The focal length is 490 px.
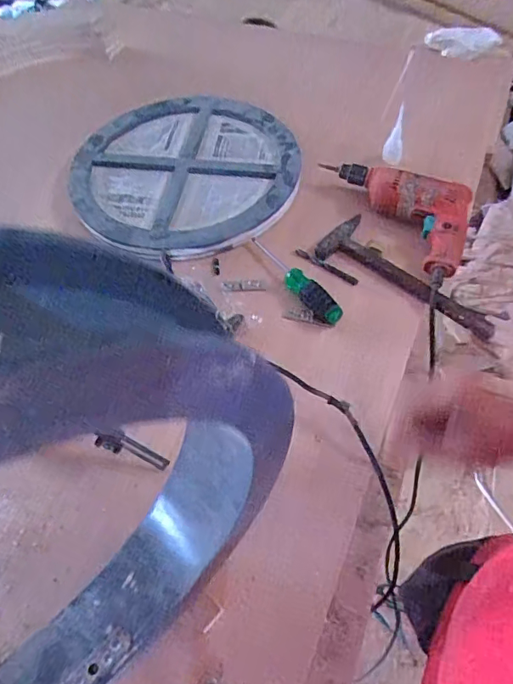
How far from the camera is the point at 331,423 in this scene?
0.60 metres

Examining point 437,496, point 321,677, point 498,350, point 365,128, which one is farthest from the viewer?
point 498,350

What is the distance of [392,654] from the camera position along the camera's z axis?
1.18 metres

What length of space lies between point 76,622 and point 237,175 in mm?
698

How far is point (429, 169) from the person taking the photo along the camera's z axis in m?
2.02

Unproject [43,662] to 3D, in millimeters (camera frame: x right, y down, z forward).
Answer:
(-197, 296, 450)

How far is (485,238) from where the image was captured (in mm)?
1857

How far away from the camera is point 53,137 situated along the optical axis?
1.27 meters

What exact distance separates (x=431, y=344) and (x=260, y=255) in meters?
0.29

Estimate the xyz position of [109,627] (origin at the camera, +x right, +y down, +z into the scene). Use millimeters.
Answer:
(-139, 272, 463)

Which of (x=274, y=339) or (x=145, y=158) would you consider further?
(x=145, y=158)

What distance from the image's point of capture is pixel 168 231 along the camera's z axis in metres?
0.79

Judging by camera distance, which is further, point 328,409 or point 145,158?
point 145,158

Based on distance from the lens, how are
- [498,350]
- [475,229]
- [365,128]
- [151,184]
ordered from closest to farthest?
[151,184] → [365,128] → [498,350] → [475,229]

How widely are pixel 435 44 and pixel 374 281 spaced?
32.39 inches

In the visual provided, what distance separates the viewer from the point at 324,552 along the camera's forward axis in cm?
57.9

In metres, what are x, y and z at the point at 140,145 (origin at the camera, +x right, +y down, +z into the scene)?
(-0.221, -0.374, 0.928)

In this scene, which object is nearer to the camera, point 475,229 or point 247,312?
point 247,312

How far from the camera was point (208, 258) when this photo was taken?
77.4 cm

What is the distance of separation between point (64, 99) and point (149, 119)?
0.43m

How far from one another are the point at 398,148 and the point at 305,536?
2.211ft

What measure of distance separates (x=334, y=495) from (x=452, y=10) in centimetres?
132.2

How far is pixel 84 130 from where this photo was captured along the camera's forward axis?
4.210ft
